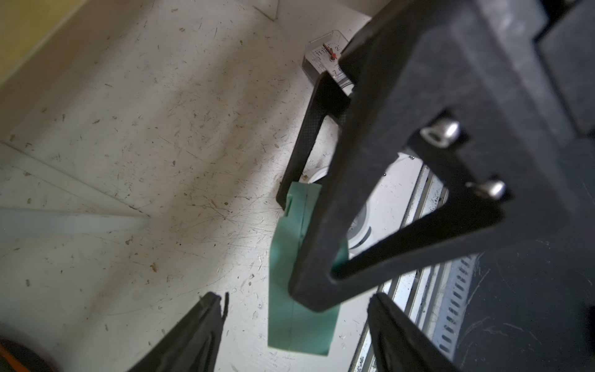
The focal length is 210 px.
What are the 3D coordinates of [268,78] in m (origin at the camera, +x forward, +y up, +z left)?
(0.258, 0.125, 0.034)

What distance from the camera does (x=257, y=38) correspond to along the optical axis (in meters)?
0.262

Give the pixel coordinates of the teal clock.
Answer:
(299, 325)

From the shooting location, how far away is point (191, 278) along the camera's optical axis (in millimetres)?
201

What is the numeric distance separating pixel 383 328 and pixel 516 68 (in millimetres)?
84

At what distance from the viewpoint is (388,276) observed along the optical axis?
0.068 metres

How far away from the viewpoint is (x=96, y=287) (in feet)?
0.594

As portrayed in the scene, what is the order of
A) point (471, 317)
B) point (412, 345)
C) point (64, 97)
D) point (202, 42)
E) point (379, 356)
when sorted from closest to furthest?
1. point (412, 345)
2. point (379, 356)
3. point (64, 97)
4. point (202, 42)
5. point (471, 317)

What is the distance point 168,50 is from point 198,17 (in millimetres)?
55

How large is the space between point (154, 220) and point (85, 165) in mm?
77

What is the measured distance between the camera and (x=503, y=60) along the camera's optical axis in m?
0.035

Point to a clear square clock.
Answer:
(326,54)

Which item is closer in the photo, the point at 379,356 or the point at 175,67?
the point at 379,356

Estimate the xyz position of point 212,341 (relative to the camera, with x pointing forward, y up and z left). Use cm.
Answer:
(8.5, -6.0, 3.5)

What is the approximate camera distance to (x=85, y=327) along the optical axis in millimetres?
175

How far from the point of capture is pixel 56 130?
191 millimetres

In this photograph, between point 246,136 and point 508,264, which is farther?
point 508,264

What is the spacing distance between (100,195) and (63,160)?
0.043 m

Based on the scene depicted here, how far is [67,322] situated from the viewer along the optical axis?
172 millimetres
